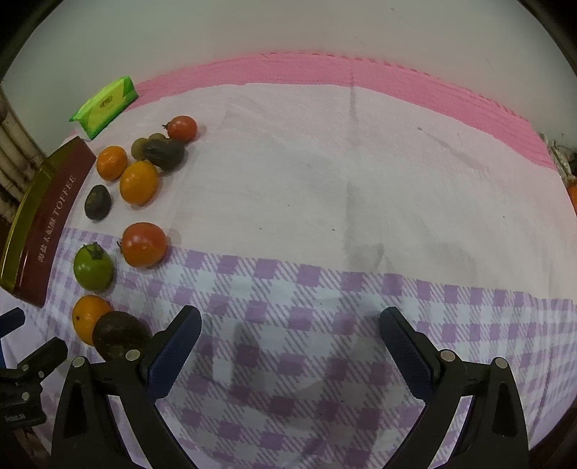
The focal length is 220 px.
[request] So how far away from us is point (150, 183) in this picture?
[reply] Point (150, 183) has a depth from the camera of 159 mm.
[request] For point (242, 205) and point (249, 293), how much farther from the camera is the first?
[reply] Relative to point (249, 293), point (242, 205) is further back by 27 mm.
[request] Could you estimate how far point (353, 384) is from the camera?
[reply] Seen from the camera, point (353, 384) lies at a depth of 105 mm.
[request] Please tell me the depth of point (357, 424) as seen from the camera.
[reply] The camera depth at point (357, 424) is 94 mm.
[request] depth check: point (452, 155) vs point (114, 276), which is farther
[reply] As for point (452, 155) and point (114, 276), the farther away is point (452, 155).
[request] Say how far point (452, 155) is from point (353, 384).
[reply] The estimated distance from point (353, 384) to point (452, 155) is 230 mm.
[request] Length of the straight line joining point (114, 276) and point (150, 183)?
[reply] Between point (114, 276) and point (150, 183), the distance is 85 mm.
